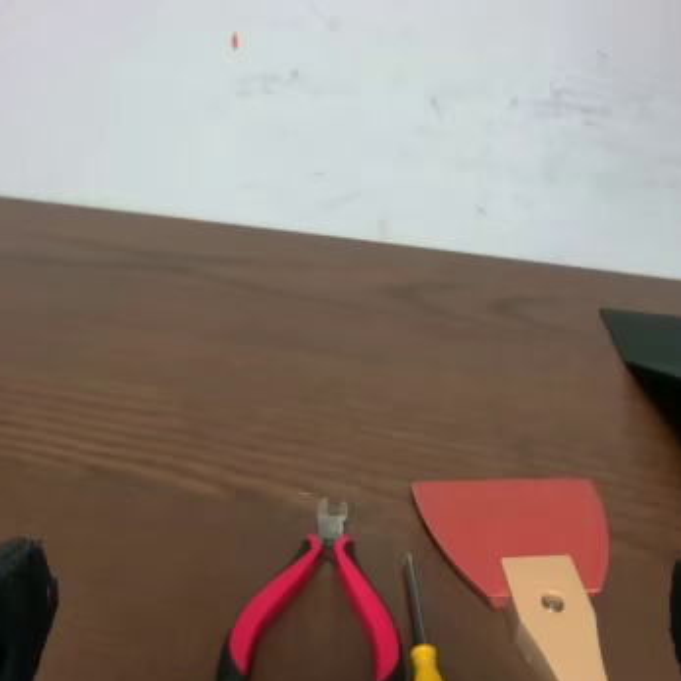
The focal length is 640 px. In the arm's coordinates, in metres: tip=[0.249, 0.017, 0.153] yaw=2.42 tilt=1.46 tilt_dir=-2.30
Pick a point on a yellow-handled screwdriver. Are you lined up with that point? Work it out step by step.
Yellow-handled screwdriver: pixel (420, 658)
Going straight down, the gripper lands: below the image
Offset right in the image ≈ 0.034 m
Offset up in the image ≈ 0.086 m
Image right, in the arm's axes = (cos(yaw), sin(yaw)) = (cos(2.42), sin(2.42)) = (-0.751, 0.661)
Image up, in the arm's axes = (-sin(yaw), cos(yaw)) = (-0.661, -0.751)
Move = offset right · image right + offset up · image up = 0.034 · (-0.751, 0.661) + 0.086 · (-0.661, -0.751) = (-0.082, -0.042) m
New position = tip + move = (0.249, 0.017) + (-0.082, -0.042) = (0.167, -0.025) m
Length of the move = √((-0.082)² + (-0.042)²) = 0.092 m
Lined up (within 0.02 m)? 0.092 ≥ 0.02, so no
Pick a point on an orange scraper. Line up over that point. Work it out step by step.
Orange scraper: pixel (521, 532)
Going straight down, the gripper lands: below the image
Offset right in the image ≈ 0.086 m
Offset up in the image ≈ 0.152 m
Image right, in the arm's axes = (cos(yaw), sin(yaw)) = (cos(2.42), sin(2.42)) = (-0.751, 0.661)
Image up, in the arm's axes = (-sin(yaw), cos(yaw)) = (-0.661, -0.751)
Move = offset right · image right + offset up · image up = 0.086 · (-0.751, 0.661) + 0.152 · (-0.661, -0.751) = (-0.165, -0.057) m
New position = tip + move = (0.249, 0.017) + (-0.165, -0.057) = (0.084, -0.040) m
Length of the move = √((-0.165)² + (-0.057)²) = 0.175 m
Lined up before moving (within 0.02 m)? 0.175 ≥ 0.02, so no
